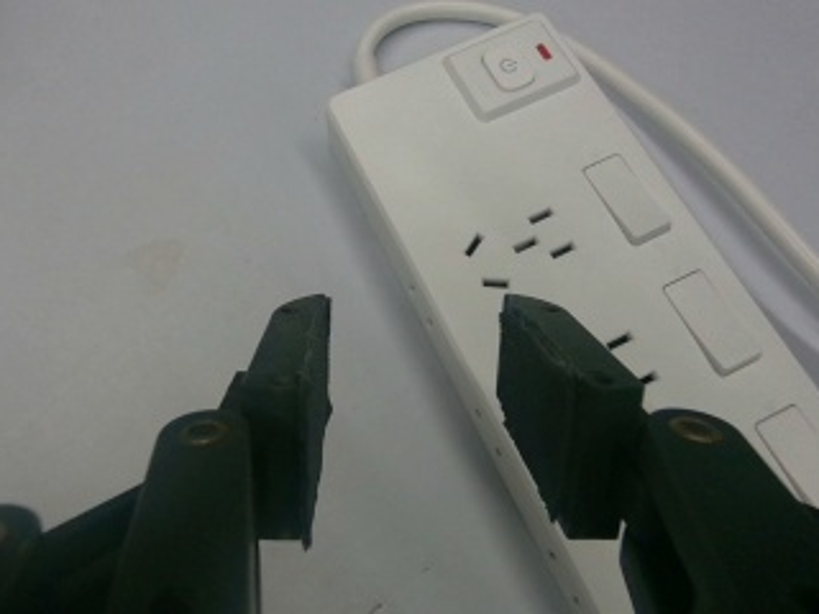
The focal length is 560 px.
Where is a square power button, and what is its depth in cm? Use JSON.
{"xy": [510, 70], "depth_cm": 18.4}
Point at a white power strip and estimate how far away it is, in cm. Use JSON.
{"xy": [523, 200], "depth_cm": 17.3}
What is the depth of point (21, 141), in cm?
21.8
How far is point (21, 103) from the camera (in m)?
0.224
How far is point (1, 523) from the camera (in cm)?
5.7
